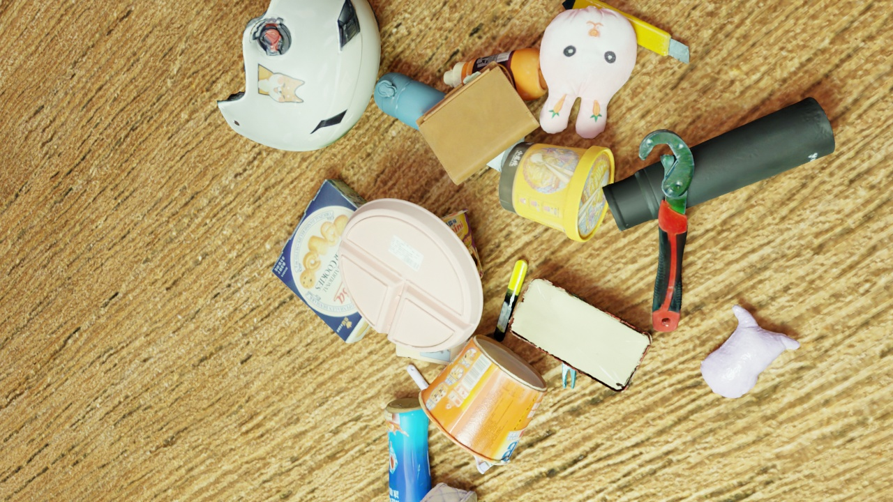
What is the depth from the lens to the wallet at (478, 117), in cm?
81.9
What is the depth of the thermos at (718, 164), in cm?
75.2
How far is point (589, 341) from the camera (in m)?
0.781
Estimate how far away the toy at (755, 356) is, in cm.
76.8
